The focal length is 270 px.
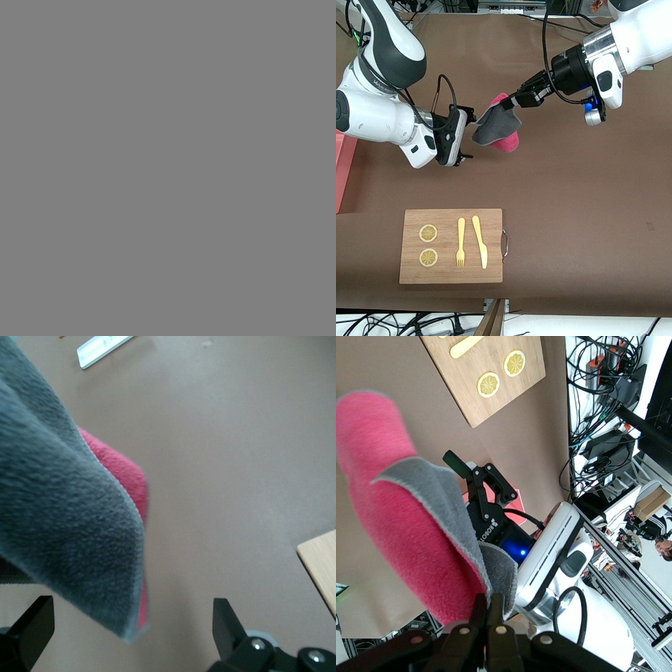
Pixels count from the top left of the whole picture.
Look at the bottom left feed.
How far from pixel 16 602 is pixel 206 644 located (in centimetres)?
42.1

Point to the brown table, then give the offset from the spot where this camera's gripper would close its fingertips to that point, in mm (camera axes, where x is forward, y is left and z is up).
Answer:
(243, 462), offset (329, -154, 135)

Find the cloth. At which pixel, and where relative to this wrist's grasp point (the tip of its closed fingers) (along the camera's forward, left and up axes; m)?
(34, 498), offset (-0.038, 0.044, 0.063)

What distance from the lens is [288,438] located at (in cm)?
47.8

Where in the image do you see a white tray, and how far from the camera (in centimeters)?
[103,346], 79.2 centimeters

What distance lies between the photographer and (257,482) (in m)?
0.469

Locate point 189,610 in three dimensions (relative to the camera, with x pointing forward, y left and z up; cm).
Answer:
(43.0, -3.3, -16.8)

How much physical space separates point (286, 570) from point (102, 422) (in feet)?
1.751

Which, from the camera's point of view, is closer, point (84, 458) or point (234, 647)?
point (234, 647)

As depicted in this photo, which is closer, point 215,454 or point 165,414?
point 215,454

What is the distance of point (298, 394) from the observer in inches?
19.80

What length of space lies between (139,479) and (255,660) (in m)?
0.149

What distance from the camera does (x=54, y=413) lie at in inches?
5.45

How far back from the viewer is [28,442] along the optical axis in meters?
0.119

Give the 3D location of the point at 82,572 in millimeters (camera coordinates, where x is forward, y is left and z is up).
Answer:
(150, 49, -39)

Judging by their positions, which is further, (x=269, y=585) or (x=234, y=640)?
(x=269, y=585)

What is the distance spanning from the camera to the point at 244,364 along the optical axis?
1.889 feet

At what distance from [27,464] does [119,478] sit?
0.085 m

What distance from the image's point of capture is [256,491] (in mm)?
464

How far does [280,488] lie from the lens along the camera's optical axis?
1.474 ft
